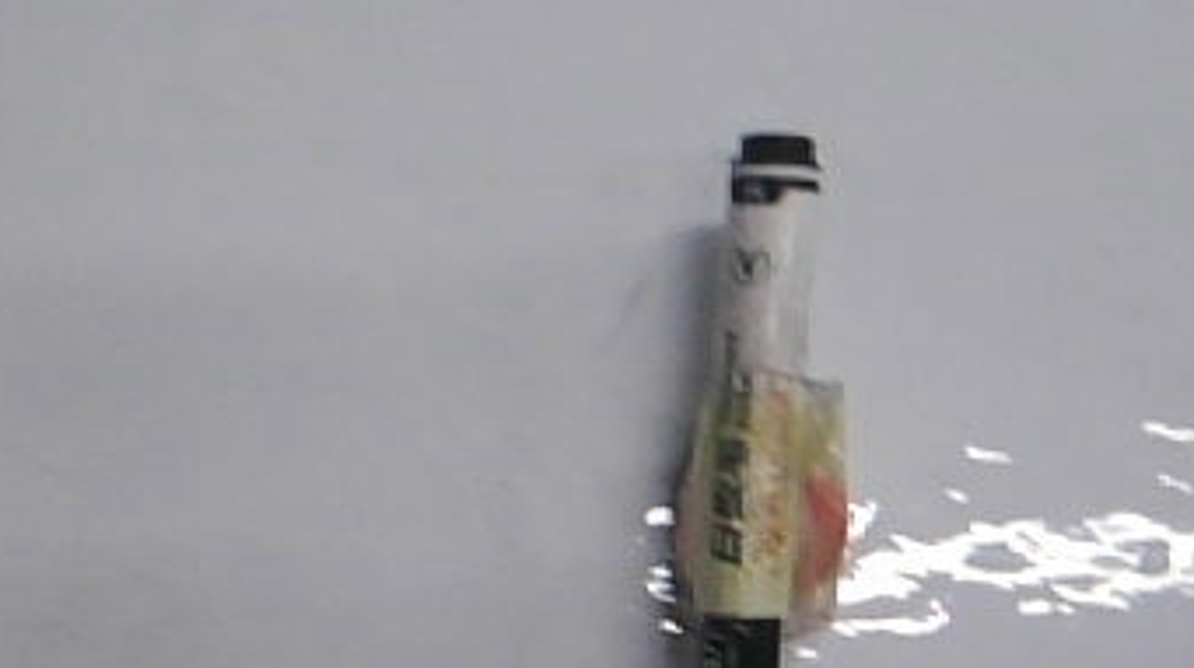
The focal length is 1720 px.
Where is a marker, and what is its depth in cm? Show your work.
Location: (754, 498)
Endpoints: (703, 537), (798, 542)
Span in the image = sqrt((798 - 703)**2 + (542 - 537)**2) = 95 px
Physical span ~ 1.5 cm
Distance from the camera = focal length * physical span / span in the image = 1720 * 1.5 / 95 = 27.2 cm
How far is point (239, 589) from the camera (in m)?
0.302
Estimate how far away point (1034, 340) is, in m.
0.308
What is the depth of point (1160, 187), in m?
0.309
